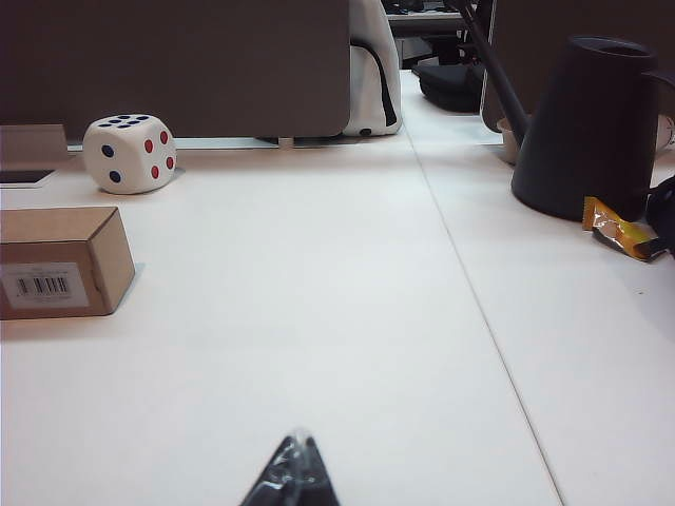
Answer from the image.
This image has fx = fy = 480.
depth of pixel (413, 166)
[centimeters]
68.2 centimeters
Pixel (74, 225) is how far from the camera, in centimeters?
37.4 centimeters
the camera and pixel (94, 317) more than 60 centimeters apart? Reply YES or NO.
NO
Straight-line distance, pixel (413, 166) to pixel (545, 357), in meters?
0.402 meters
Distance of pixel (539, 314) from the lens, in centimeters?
37.6 centimeters
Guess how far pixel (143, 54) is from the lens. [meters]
0.680 meters
